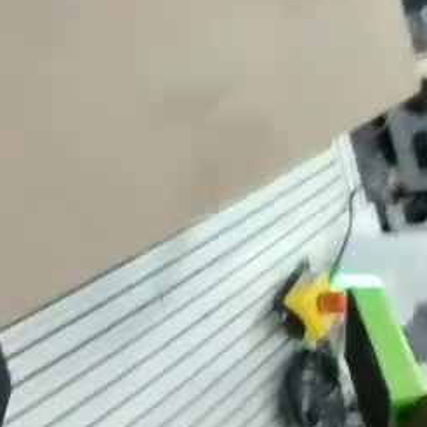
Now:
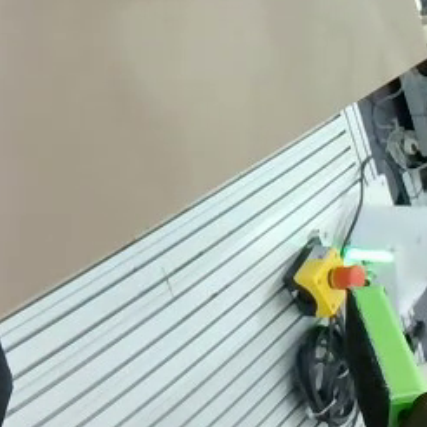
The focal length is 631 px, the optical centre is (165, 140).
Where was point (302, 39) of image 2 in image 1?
[301, 68]
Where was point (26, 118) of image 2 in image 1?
[41, 130]
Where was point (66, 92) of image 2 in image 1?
[79, 108]
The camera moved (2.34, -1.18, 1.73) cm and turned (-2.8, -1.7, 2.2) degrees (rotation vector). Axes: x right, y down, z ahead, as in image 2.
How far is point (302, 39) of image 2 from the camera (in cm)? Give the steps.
Same point in image 1: (301, 68)
Lens distortion: small
With the camera's turn undone = (301, 68) rotated by (2.8, 1.7, -2.2) degrees = (318, 30)
Shift in x = 318 - 302 = 16 px
Pixels from centre = 318 - 165 = 153 px
Depth = (focal length * move right - pixels from centre * move ahead) / shift = (631 * 2.34 - 153 * 1.73) / 16 = (1476.54 - 264.69) / 16 = 1211.85 / 16 = 75.7 cm
